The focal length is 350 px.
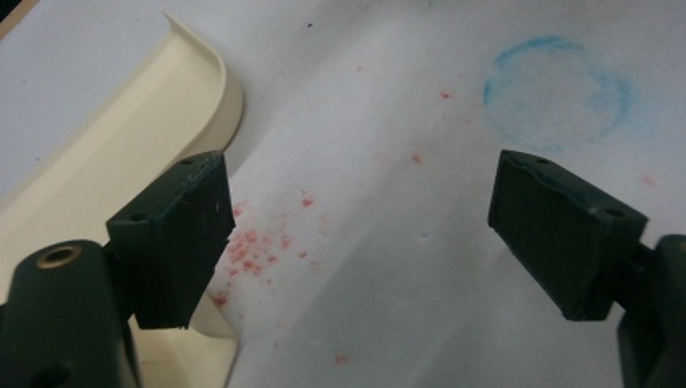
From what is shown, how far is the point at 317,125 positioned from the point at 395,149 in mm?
38

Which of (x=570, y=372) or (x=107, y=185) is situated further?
(x=107, y=185)

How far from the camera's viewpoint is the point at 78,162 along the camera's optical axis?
0.20 meters

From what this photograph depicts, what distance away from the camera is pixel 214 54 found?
0.16 metres

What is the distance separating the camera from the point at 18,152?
0.729 feet

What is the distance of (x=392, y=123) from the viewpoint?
0.465 ft

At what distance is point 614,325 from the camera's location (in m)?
0.10

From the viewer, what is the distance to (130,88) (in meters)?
0.20

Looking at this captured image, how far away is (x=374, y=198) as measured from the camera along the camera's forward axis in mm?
132

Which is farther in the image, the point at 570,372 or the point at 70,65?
the point at 70,65

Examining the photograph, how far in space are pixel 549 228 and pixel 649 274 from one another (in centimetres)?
1.9

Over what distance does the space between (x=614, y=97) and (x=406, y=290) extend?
9.5 centimetres

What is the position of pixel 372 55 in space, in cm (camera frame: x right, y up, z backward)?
(1.3, 6.2, -15.7)

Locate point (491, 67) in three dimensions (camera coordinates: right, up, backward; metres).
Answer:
(0.058, 0.050, -0.137)

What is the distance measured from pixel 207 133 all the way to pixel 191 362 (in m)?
0.09

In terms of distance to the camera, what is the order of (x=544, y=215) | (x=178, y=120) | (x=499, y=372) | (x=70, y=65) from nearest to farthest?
(x=544, y=215), (x=499, y=372), (x=178, y=120), (x=70, y=65)

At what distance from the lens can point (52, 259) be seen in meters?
0.07
